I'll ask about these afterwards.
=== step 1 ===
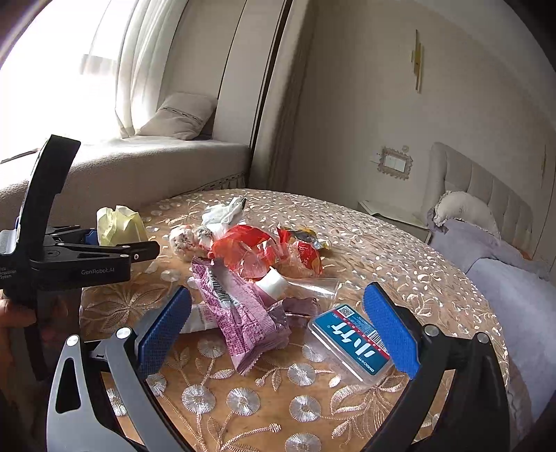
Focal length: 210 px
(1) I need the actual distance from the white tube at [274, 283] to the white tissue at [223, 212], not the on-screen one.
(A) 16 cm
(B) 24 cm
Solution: (A) 16 cm
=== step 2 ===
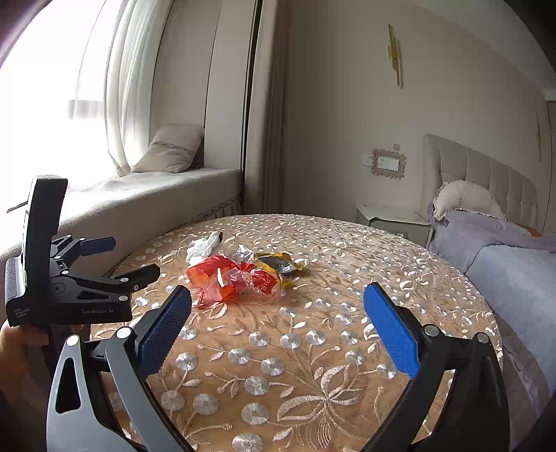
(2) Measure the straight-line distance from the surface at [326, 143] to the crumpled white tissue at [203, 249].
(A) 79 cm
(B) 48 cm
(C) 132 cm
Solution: (C) 132 cm
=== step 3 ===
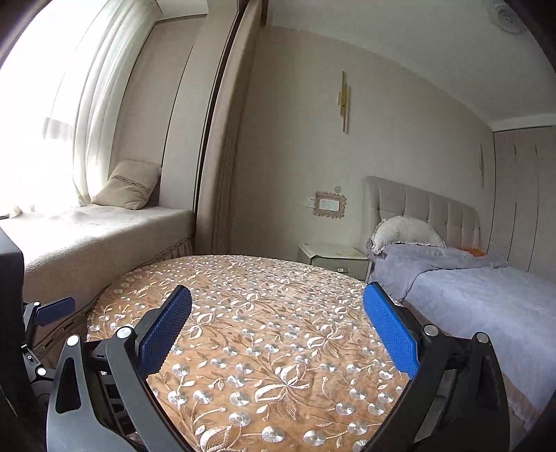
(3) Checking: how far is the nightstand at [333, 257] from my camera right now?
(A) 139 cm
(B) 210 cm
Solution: (A) 139 cm
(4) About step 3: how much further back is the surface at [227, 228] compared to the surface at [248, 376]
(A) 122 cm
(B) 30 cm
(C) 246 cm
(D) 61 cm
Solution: (A) 122 cm
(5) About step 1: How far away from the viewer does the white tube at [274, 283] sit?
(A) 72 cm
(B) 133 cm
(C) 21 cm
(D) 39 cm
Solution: (C) 21 cm
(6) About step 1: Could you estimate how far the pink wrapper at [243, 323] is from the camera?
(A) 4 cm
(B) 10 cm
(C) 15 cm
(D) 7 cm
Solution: (C) 15 cm
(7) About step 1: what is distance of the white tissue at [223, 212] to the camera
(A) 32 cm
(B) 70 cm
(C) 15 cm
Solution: (A) 32 cm
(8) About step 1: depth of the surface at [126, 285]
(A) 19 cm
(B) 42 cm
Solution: (A) 19 cm
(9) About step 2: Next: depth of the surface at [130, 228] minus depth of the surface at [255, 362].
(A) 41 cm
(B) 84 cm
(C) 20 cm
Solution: (C) 20 cm
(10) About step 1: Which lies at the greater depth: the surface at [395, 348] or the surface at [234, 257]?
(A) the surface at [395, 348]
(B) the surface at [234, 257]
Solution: (B) the surface at [234, 257]
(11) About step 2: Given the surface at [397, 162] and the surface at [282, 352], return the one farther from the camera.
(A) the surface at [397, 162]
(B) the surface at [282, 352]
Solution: (A) the surface at [397, 162]
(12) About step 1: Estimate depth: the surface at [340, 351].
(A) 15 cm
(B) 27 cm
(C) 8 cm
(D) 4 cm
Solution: (A) 15 cm
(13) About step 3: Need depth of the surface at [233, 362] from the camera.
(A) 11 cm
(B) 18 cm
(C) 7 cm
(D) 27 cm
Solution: (D) 27 cm
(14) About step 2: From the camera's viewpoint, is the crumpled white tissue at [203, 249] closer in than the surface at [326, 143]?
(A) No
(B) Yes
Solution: (B) Yes
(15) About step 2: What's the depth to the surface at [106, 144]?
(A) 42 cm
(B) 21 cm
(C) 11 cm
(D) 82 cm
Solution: (D) 82 cm
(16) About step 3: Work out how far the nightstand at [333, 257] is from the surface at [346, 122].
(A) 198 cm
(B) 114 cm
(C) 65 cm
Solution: (B) 114 cm
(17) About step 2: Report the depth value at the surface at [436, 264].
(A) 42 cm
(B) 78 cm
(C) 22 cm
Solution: (A) 42 cm
